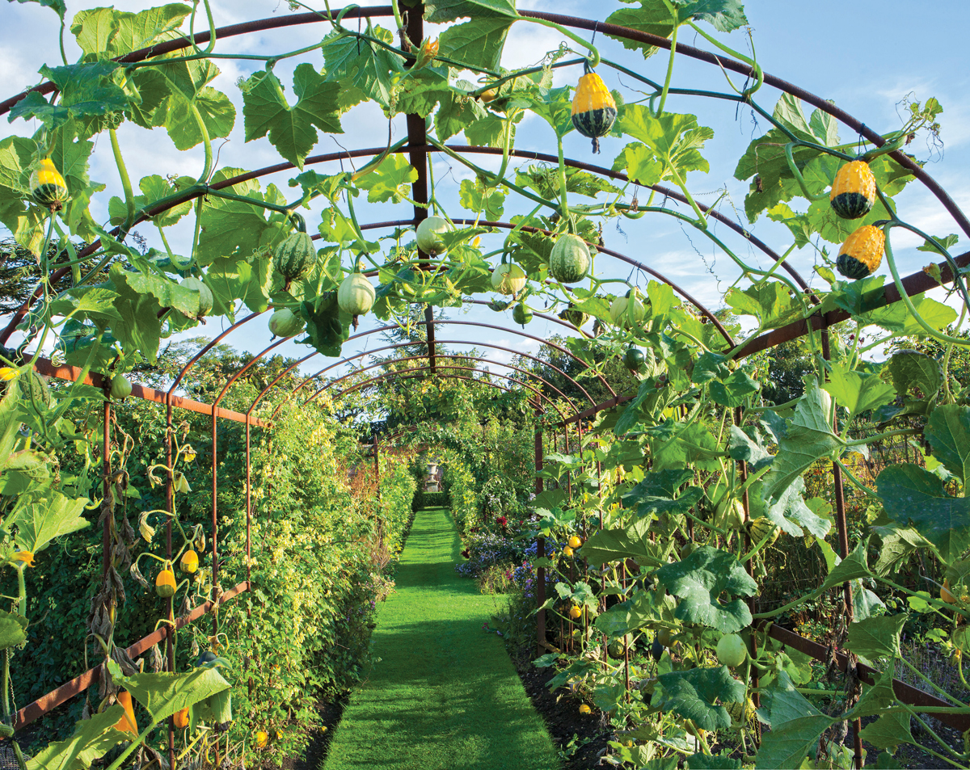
- the hanging gourd at x=592, y=109_width: 0.08 m.
- the gourd stem at x=123, y=179 depth: 1.46 m.
- the green leaf at x=802, y=441 long side: 0.20 m.
- the hanging gourd at x=592, y=109 overall length: 0.14 m.
- which farther the horizontal metal rail at x=95, y=672 or the hanging gourd at x=592, y=109: The horizontal metal rail.
- 3D dist the gourd stem at x=123, y=179 to the green leaf at x=802, y=441: 1.38 m.
